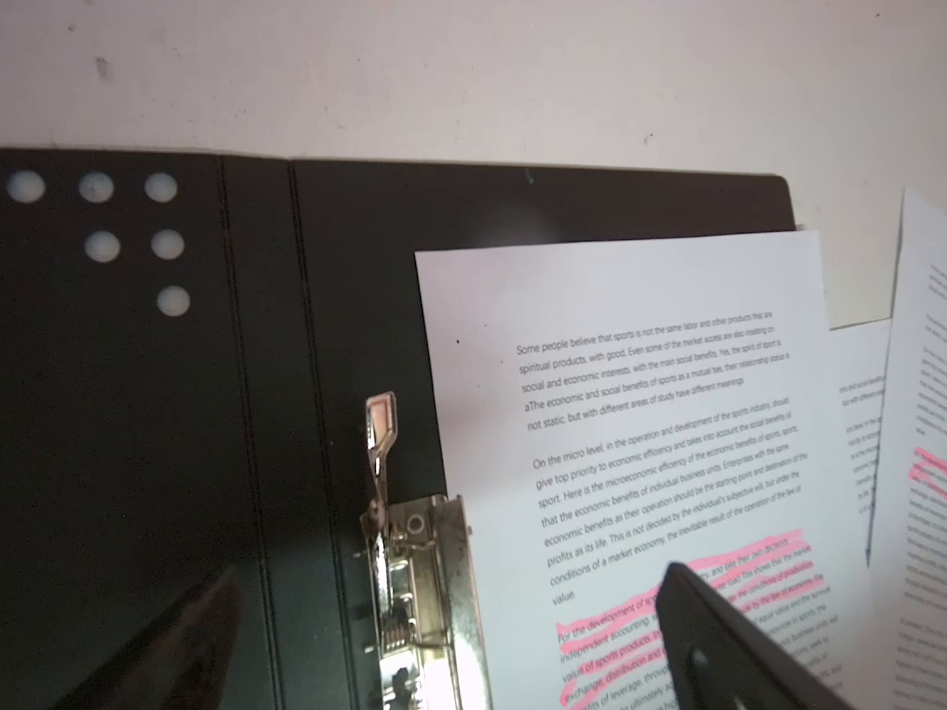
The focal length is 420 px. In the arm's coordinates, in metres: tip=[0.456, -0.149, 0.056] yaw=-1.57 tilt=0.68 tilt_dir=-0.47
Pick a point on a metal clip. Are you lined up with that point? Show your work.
Metal clip: pixel (416, 572)
Where the gripper would land if it went straight down: (394, 550)
Offset right in the image ≈ 0.008 m
Offset up in the image ≈ -0.007 m
Image right, in the arm's axes = (cos(yaw), sin(yaw)) = (cos(-1.57), sin(-1.57)) = (0.001, -1.000)
Image up, in the arm's axes = (-sin(yaw), cos(yaw)) = (1.000, 0.001)
Move = offset right × image right + offset up × image up = 0.008 × (0.001, -1.000) + (-0.007) × (1.000, 0.001) = (-0.007, -0.008) m
New position = tip + move = (0.456, -0.149) + (-0.007, -0.008) = (0.449, -0.157) m
Length of the move = √((-0.007)² + (-0.008)²) = 0.011 m
Lined up (within 0.02 m)? 0.011 < 0.02, so yes
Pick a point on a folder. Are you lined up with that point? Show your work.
Folder: pixel (64, 442)
Where the gripper would land if it went straight down: (394, 550)
Offset right in the image ≈ -0.086 m
Offset up in the image ≈ 0.033 m
Image right, in the arm's axes = (cos(yaw), sin(yaw)) = (cos(-1.57), sin(-1.57)) = (0.001, -1.000)
Image up, in the arm's axes = (-sin(yaw), cos(yaw)) = (1.000, 0.001)
Move = offset right × image right + offset up × image up = -0.086 × (0.001, -1.000) + 0.033 × (1.000, 0.001) = (0.033, 0.086) m
New position = tip + move = (0.456, -0.149) + (0.033, 0.086) = (0.489, -0.063) m
Length of the move = √(0.033² + 0.086²) = 0.092 m
Lined up (within 0.02 m)? 0.092 ≥ 0.02, so no
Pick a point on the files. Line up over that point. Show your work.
Files: pixel (637, 298)
Where the gripper would land if it went straight down: (394, 550)
Offset right in the image ≈ 0.103 m
Offset up in the image ≈ 0.084 m
Image right, in the arm's axes = (cos(yaw), sin(yaw)) = (cos(-1.57), sin(-1.57)) = (0.001, -1.000)
Image up, in the arm's axes = (-sin(yaw), cos(yaw)) = (1.000, 0.001)
Move = offset right × image right + offset up × image up = 0.103 × (0.001, -1.000) + 0.084 × (1.000, 0.001) = (0.084, -0.103) m
New position = tip + move = (0.456, -0.149) + (0.084, -0.103) = (0.540, -0.252) m
Length of the move = √(0.084² + (-0.103)²) = 0.133 m
Lined up before moving (within 0.02 m)? 0.133 ≥ 0.02, so no
